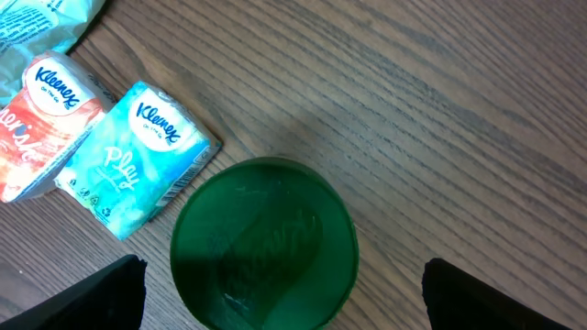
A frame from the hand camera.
Prompt: How wide is the teal tissue pack @ (149,147) where the fingers would close on it in mm? No need to be exact.
Response: 74 mm.

Prompt: What is the distance between the camera and the teal tissue pack @ (149,147) in mm? No need to be exact.
Response: 159 mm.

